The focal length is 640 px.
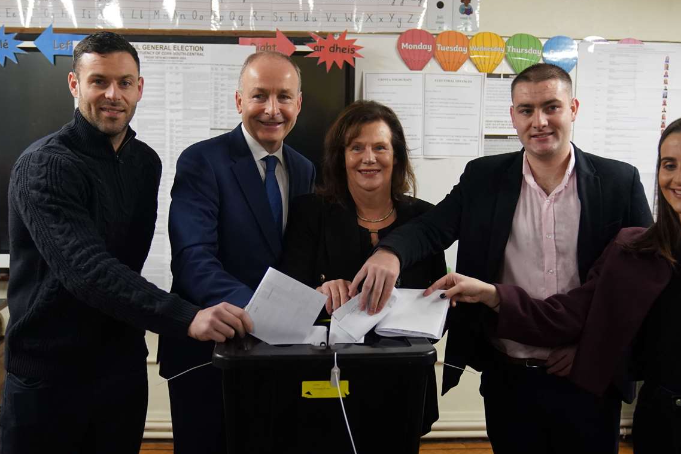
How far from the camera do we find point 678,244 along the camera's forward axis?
1295 millimetres

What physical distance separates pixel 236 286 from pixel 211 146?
447mm

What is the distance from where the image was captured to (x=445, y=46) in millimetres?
2956

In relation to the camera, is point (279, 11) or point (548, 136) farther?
point (279, 11)

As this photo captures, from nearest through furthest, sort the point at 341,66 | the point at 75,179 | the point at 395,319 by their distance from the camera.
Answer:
the point at 395,319
the point at 75,179
the point at 341,66

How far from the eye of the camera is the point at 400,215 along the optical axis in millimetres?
1658

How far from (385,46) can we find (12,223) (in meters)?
1.92

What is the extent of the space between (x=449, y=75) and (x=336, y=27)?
0.56 meters

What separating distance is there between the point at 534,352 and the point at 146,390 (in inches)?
39.5

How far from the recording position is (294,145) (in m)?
2.96

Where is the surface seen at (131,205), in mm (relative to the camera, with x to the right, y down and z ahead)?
(-508, -51, 1586)

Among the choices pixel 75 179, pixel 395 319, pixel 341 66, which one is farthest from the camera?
pixel 341 66

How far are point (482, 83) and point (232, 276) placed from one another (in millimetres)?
1851

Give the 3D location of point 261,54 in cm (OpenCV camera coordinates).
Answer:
(-20, -44, 168)

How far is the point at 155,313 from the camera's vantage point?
1270 millimetres

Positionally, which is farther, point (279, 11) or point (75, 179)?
point (279, 11)

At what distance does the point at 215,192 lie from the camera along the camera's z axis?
1.65m

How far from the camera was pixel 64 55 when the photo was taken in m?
2.96

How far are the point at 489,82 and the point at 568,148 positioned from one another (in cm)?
148

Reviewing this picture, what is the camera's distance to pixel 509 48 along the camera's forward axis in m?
2.96

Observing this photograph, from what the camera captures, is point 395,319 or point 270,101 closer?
point 395,319

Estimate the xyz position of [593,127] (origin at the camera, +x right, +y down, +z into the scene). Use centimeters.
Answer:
(121, -47, 302)

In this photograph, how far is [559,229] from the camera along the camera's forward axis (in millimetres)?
1555
